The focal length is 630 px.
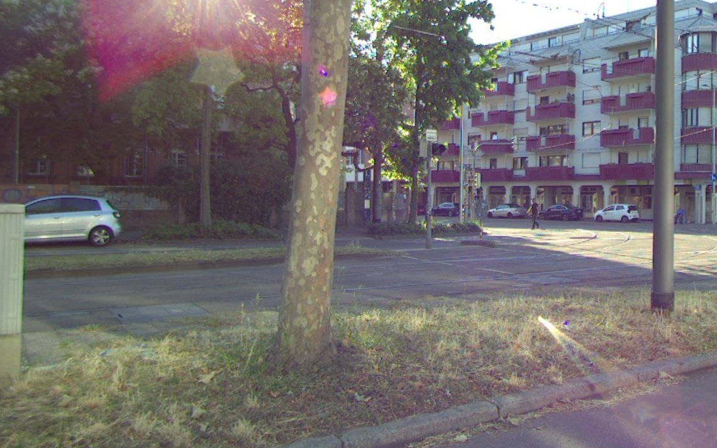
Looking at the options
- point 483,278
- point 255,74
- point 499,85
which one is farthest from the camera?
point 499,85

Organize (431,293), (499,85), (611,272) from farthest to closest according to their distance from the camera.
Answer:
(499,85)
(611,272)
(431,293)

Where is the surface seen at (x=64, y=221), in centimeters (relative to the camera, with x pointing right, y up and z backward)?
(-887, 12, -2046)

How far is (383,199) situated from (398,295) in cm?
2881

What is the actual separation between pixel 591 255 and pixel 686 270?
3271 millimetres

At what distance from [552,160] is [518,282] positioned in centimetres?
4967

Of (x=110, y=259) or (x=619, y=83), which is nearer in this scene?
(x=110, y=259)

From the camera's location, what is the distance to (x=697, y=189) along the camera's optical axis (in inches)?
1809

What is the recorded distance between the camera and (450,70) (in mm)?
26603

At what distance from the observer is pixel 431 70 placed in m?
27.5

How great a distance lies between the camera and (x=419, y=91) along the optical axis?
27.6 meters

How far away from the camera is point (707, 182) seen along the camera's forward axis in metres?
49.9

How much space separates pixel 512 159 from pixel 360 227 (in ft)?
128

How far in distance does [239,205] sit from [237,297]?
19147 mm

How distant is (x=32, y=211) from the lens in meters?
20.0

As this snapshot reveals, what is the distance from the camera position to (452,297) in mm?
8590

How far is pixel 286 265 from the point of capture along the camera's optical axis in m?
4.62

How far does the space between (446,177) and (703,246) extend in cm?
5019

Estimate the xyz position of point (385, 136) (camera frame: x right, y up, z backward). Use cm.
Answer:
(145, 439, -3256)

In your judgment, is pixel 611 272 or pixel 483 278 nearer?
pixel 483 278

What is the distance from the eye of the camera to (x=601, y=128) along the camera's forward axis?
5066cm

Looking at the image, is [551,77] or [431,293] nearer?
[431,293]

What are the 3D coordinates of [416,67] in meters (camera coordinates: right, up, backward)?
(2.60, 6.73, -27.57)
